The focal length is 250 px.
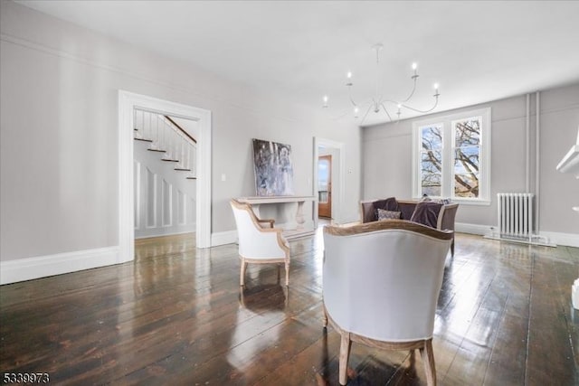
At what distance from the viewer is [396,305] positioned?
48.5 inches

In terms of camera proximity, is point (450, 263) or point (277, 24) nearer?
point (277, 24)

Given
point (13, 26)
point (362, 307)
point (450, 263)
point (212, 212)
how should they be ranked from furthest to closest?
point (212, 212) → point (450, 263) → point (13, 26) → point (362, 307)

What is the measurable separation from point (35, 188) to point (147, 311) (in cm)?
197

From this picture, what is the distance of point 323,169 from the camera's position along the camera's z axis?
8.89 m

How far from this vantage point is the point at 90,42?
3.04 m

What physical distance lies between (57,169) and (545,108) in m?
7.74

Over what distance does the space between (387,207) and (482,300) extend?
2032mm

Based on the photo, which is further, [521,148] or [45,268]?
[521,148]

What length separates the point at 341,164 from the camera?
22.8 feet

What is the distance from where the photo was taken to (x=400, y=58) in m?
3.53

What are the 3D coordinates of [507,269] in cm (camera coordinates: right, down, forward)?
(275, 97, 321)

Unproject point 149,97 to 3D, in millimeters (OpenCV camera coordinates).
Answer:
(-1928, -1323, 3510)

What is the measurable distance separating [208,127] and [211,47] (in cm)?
119

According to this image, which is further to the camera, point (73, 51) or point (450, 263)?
point (450, 263)

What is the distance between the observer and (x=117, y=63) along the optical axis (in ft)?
10.6

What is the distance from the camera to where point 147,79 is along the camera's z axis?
350 centimetres

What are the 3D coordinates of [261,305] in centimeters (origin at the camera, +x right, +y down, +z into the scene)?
(-24, 97, 221)

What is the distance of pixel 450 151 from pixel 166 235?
6683mm

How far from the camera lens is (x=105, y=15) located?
9.09ft

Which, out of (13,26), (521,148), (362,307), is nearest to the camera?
(362,307)

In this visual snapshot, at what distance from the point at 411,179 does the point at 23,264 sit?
728 cm

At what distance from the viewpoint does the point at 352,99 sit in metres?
5.30
